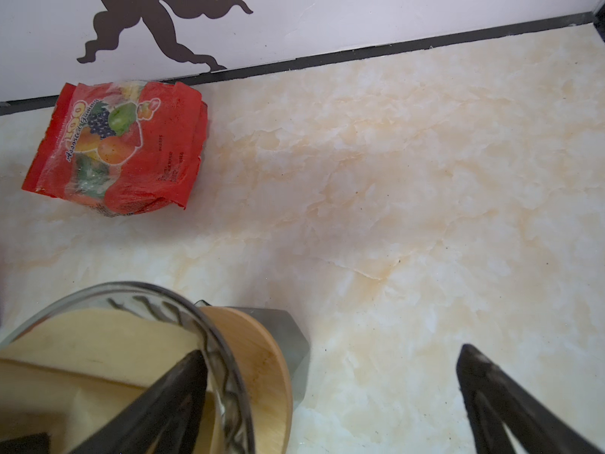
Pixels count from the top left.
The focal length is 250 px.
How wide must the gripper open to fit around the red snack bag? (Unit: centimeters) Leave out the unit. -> 18.7
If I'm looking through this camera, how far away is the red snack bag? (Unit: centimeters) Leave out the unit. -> 26.9
